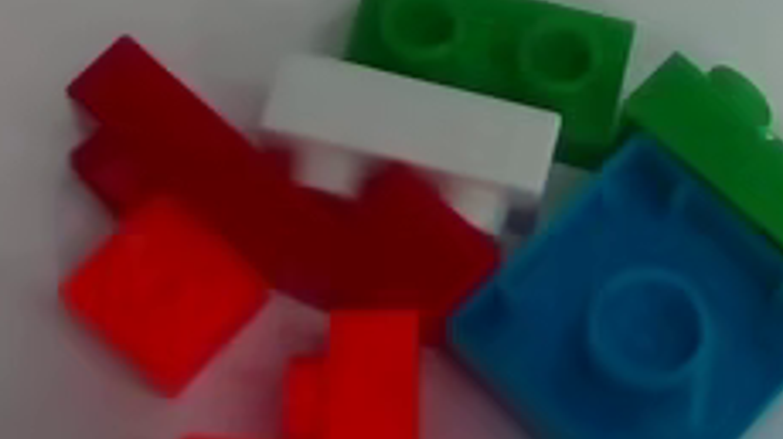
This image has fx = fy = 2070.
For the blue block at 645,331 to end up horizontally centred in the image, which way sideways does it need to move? left
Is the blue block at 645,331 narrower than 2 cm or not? Nope.
